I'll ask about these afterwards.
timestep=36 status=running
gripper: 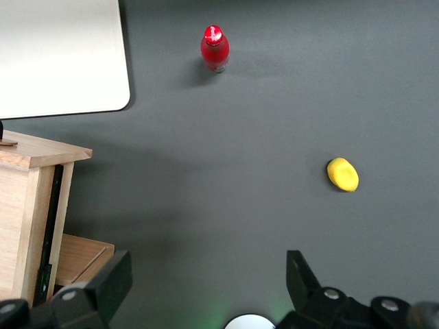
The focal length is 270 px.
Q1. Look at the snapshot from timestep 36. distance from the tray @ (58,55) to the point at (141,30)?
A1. 0.190 metres.

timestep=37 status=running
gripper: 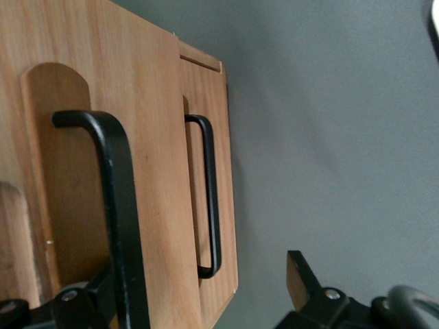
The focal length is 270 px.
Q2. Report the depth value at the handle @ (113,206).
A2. 0.115 metres.

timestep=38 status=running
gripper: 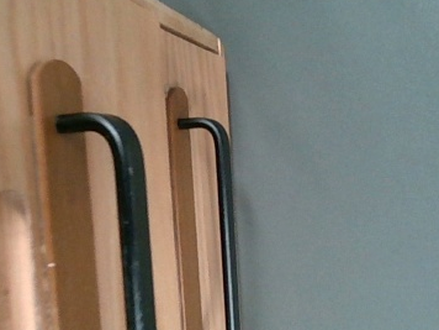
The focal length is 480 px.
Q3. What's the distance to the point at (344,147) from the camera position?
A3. 0.412 metres.

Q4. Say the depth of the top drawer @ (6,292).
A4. 0.166 metres.

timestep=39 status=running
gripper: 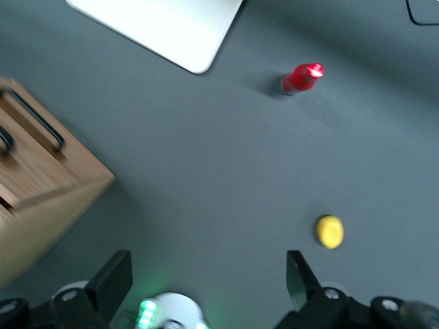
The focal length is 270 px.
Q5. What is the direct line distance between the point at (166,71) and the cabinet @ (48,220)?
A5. 0.413 metres.

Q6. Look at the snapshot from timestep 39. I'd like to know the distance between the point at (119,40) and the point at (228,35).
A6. 0.262 metres.

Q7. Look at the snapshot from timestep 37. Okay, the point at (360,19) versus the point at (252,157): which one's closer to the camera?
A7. The point at (360,19).

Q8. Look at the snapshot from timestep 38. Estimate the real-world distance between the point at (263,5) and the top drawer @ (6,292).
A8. 0.341 metres.

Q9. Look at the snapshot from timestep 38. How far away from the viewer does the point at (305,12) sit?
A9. 0.416 metres.

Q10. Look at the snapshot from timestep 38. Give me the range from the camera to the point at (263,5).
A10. 0.427 metres.

